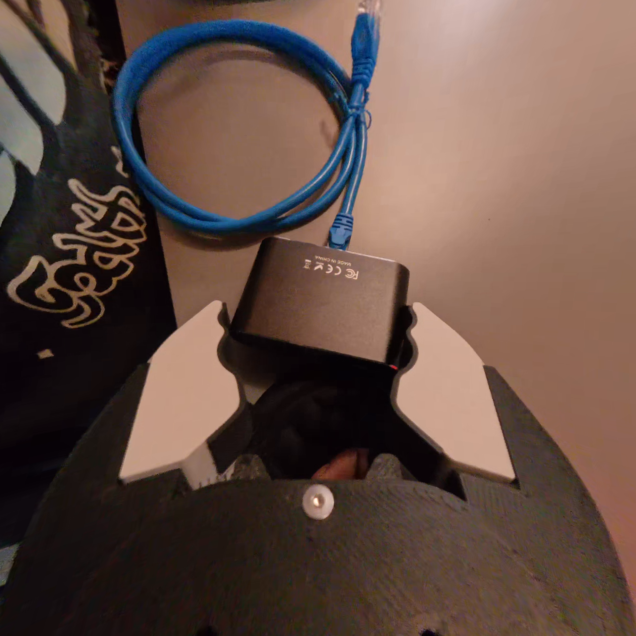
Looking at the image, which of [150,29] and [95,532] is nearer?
[95,532]

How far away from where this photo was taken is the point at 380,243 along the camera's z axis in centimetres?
15.4

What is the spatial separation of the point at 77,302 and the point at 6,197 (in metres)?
0.051

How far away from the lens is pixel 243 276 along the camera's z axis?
148 mm

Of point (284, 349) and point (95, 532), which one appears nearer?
point (95, 532)

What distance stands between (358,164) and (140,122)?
13.1 cm

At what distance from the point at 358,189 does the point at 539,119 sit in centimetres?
12.7

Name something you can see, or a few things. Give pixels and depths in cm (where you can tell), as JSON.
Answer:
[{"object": "coiled blue ethernet cord", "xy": [220, 144]}, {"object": "black switch", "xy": [323, 302], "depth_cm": 11.9}]

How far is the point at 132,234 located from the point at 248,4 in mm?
165

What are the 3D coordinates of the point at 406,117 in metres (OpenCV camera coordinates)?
(0.054, -0.123, 0.164)

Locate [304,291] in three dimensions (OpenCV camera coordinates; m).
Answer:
(-0.006, -0.012, 0.120)

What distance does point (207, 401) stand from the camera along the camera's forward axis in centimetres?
7.4

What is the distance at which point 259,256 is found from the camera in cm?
12.8

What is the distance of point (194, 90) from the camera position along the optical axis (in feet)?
0.527

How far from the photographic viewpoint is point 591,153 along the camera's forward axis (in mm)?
165

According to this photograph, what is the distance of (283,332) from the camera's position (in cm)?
11.3

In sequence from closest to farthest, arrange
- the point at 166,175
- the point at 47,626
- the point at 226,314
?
the point at 47,626 → the point at 226,314 → the point at 166,175

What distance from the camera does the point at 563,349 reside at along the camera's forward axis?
0.149 metres
